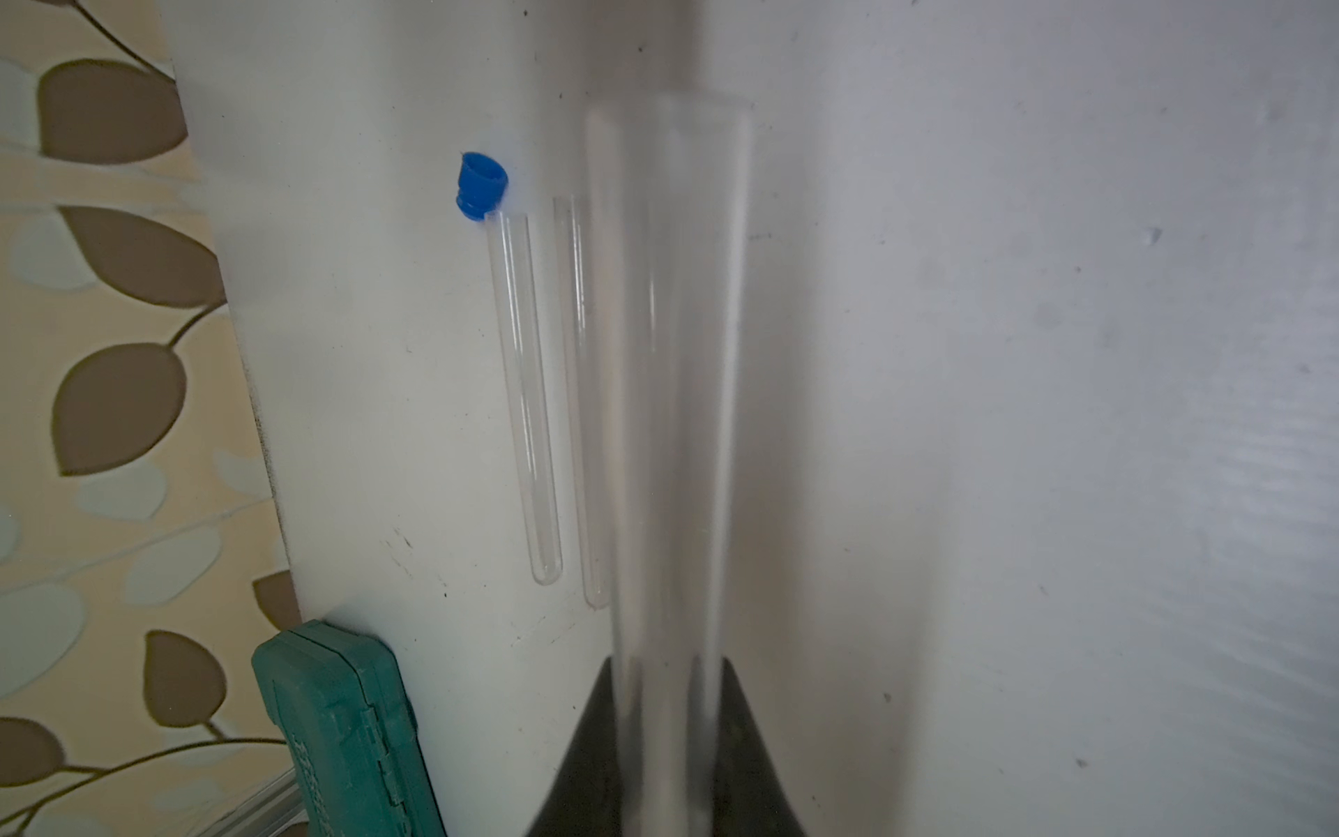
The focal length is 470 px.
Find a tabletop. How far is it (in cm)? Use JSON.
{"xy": [1015, 363], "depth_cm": 10.4}
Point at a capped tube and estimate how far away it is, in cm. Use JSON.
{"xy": [525, 397], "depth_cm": 20.5}
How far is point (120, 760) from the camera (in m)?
0.424
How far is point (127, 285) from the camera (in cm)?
39.2
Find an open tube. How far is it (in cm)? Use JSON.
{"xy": [584, 434], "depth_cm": 18.9}
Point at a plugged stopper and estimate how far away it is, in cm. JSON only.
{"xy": [480, 185], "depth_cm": 17.9}
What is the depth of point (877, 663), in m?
0.137
